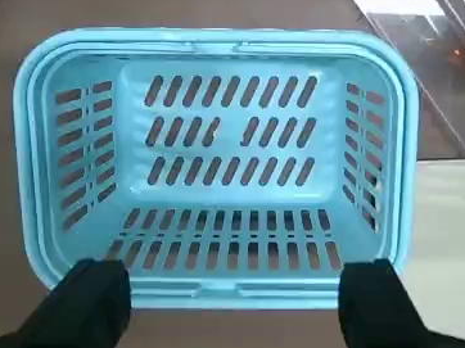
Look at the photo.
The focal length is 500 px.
To pick up the light blue shopping basket, how wide is it across? 320 mm
